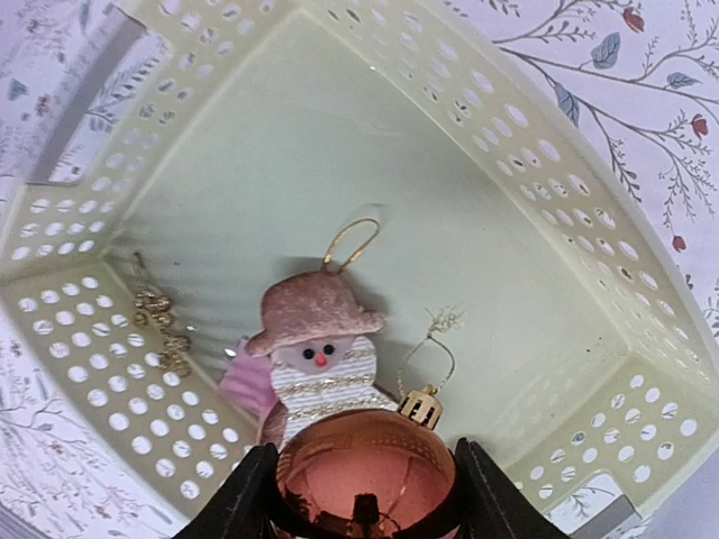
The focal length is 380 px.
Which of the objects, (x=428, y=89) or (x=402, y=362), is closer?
(x=428, y=89)

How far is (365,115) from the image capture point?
0.176 meters

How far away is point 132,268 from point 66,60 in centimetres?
16.3

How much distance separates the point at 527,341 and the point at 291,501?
0.157 meters

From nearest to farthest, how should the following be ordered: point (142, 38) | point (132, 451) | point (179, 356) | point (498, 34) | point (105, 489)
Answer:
1. point (142, 38)
2. point (132, 451)
3. point (498, 34)
4. point (179, 356)
5. point (105, 489)

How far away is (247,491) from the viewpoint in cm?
6.6

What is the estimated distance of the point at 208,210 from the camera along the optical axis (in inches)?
7.57

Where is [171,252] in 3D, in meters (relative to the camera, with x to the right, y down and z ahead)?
(-0.107, -0.009, 0.199)

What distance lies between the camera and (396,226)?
18.2cm

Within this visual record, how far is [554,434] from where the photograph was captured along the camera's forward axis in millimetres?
188

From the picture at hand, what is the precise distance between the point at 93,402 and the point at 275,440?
0.289ft

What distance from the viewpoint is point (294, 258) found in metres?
0.191

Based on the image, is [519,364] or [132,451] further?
[519,364]

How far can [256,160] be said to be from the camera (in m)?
0.185

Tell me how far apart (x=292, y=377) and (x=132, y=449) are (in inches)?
3.30

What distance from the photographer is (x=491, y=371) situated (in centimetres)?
19.1

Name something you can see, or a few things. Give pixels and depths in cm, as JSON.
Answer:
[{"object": "shiny copper bauble", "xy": [365, 477], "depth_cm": 6.6}, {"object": "basket", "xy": [562, 202], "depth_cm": 13.1}, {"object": "small gold trinket", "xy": [161, 303], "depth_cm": 19.7}, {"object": "snowman ornament", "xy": [320, 354], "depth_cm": 17.8}]

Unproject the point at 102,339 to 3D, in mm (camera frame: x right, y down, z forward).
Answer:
(-134, 37, 165)
